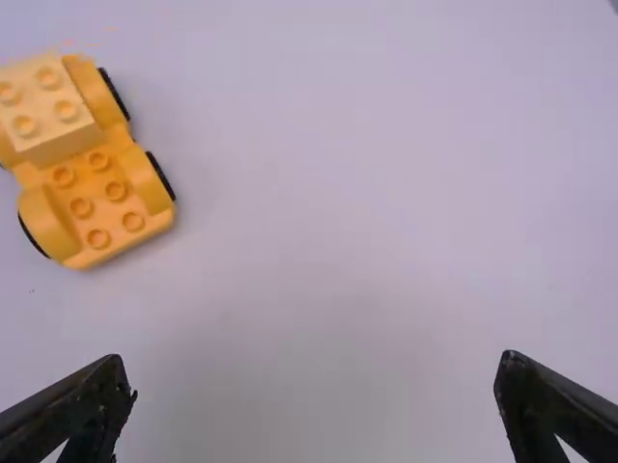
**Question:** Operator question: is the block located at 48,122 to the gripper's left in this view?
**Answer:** Yep

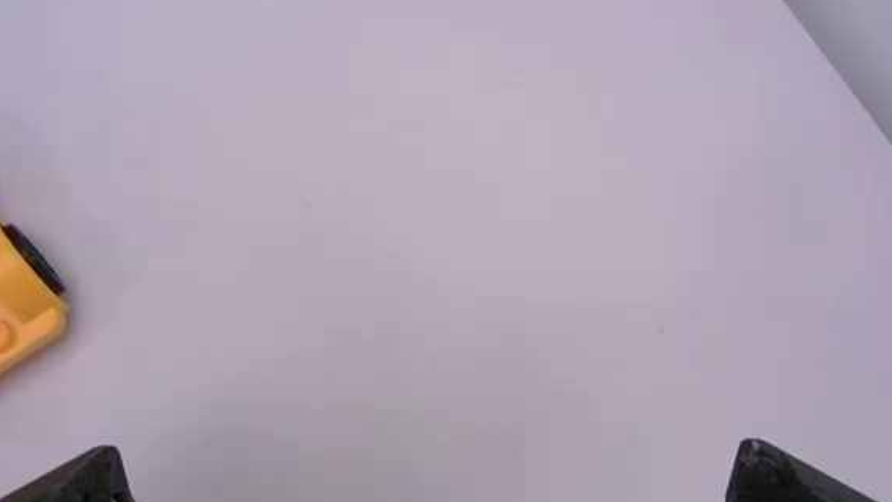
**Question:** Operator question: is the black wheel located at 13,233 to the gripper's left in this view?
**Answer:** Yep

